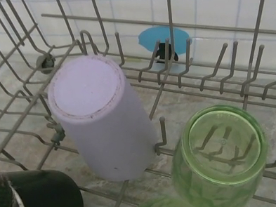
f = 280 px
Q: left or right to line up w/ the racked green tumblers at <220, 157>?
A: Right.
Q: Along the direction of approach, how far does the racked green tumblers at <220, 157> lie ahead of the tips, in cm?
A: 9.2 centimeters.
